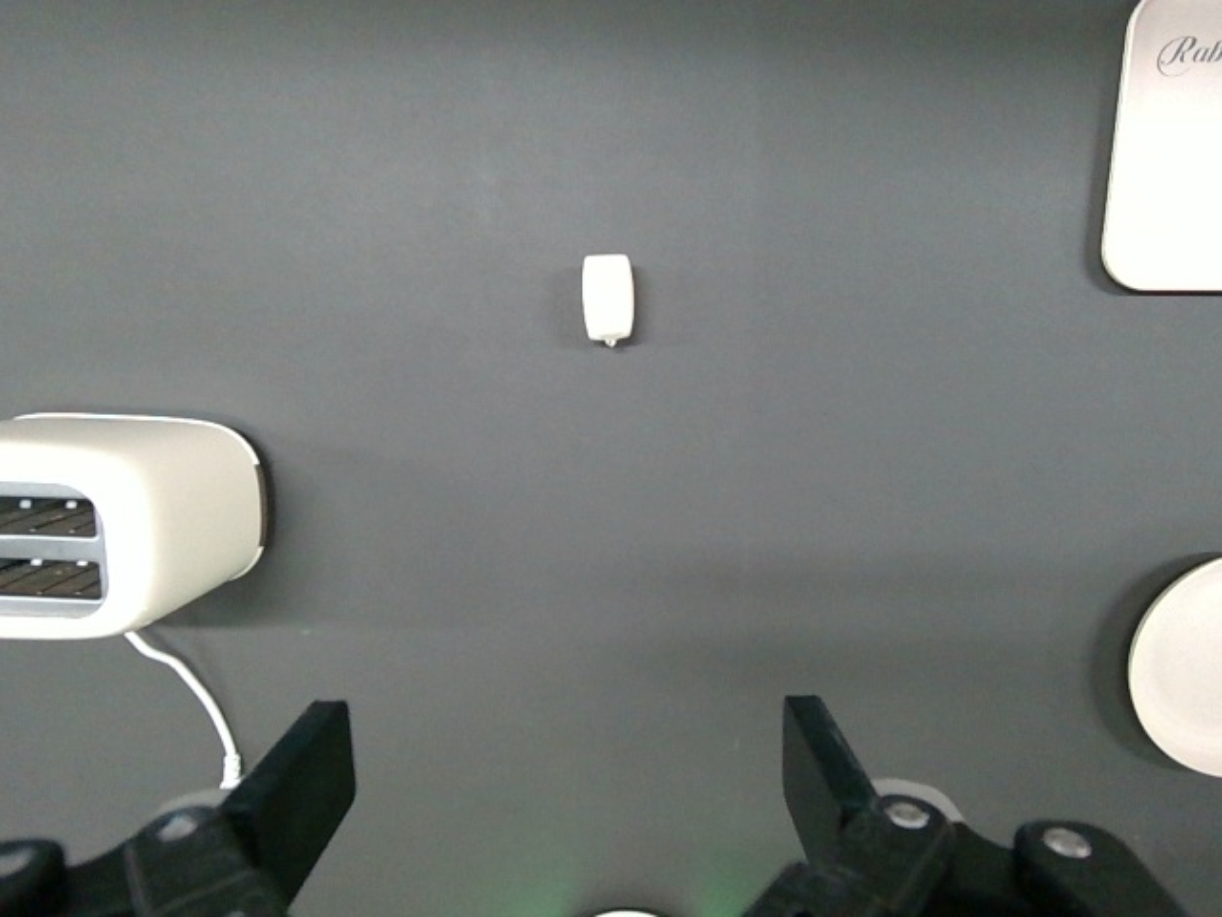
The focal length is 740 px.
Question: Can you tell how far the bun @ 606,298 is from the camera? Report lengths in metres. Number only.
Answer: 0.56

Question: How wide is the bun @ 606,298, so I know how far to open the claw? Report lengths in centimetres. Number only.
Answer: 4

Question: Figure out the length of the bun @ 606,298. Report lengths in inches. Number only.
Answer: 3

